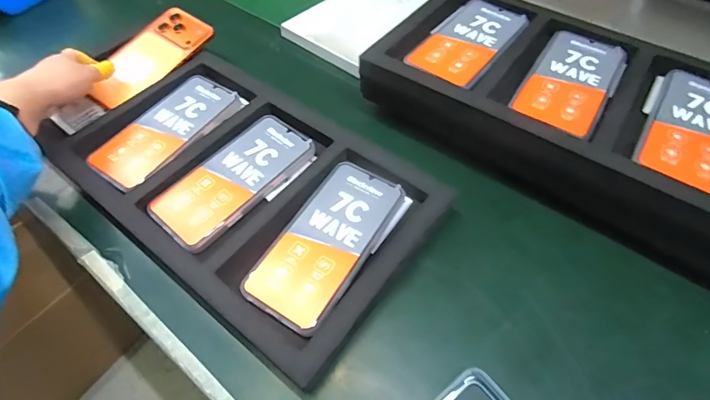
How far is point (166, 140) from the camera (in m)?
0.447
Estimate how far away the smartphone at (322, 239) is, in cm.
36.3
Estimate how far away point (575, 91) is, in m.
0.412
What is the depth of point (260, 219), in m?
0.390
